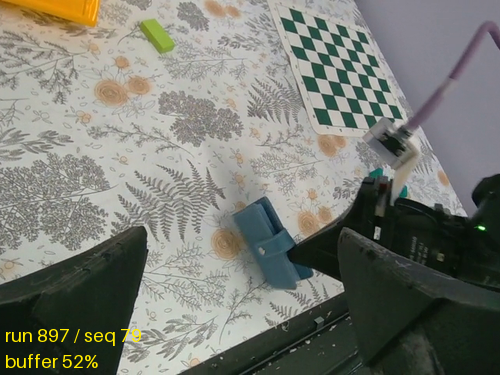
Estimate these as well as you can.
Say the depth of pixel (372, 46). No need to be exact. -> 868 mm
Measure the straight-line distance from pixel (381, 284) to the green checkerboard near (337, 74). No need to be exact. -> 694 mm
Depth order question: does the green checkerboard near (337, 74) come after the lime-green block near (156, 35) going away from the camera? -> yes
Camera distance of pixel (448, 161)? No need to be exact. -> 819 mm
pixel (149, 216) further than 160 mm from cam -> yes
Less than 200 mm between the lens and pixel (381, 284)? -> yes
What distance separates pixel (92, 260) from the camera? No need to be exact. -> 98 mm
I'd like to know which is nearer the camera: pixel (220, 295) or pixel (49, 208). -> pixel (49, 208)
